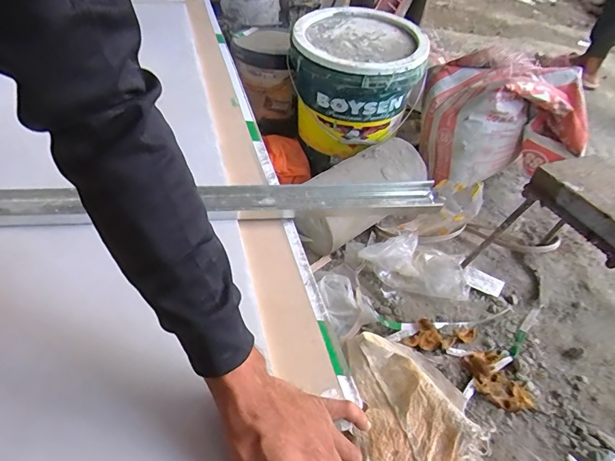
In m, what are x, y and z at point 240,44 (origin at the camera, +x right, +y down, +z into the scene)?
(-0.177, -0.487, 1.046)

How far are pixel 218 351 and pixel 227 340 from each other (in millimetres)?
10

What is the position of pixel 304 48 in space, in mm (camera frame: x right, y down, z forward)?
(-7, -379, 830)

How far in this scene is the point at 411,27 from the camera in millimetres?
909

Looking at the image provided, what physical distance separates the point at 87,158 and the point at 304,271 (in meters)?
0.29

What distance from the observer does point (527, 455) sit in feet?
1.91

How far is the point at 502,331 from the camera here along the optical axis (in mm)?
744

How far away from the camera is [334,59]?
816mm

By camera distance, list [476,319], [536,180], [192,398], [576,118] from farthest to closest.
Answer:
[576,118]
[476,319]
[536,180]
[192,398]

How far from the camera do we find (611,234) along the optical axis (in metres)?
0.56

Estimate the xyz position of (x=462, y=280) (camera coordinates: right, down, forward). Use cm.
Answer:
(31.3, 10.2, 81.6)

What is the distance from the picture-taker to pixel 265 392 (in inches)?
12.93

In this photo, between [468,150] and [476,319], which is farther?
[468,150]

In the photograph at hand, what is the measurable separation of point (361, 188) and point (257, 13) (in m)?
0.75

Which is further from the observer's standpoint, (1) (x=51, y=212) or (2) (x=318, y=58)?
(2) (x=318, y=58)

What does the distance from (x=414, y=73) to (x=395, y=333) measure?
52.3 cm

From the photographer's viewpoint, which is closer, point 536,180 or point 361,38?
point 536,180

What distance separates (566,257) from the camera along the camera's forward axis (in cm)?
88.0

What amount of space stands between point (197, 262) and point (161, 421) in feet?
0.53

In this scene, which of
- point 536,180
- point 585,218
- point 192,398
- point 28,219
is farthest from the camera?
point 536,180

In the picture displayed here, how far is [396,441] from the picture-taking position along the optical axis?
39.2cm

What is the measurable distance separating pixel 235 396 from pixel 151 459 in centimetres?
9.9

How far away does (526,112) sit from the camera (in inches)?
35.04
